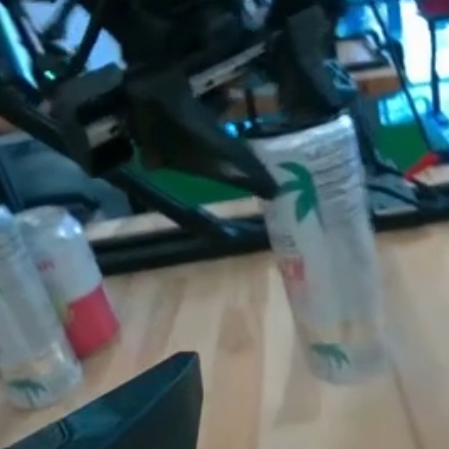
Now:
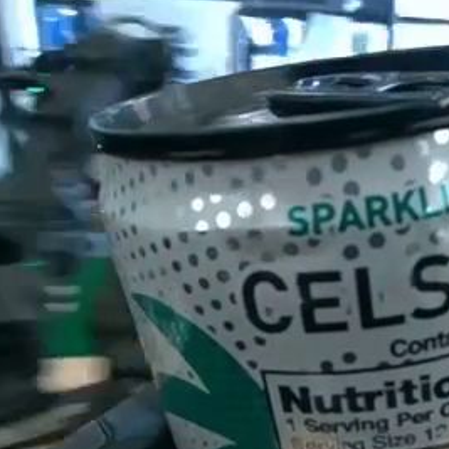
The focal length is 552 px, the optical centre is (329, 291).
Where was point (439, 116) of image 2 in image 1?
moved
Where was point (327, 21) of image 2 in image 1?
out of view
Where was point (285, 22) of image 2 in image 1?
out of view
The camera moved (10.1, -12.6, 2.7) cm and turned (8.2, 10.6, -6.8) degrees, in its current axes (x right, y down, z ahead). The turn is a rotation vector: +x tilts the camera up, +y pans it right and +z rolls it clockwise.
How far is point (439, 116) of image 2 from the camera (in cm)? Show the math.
Same point in image 1: it moved, so can't triangulate
Depth ≈ 4.9 cm
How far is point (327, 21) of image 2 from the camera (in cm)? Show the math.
Same point in image 1: out of view, so can't triangulate
Depth ≈ 338.0 cm
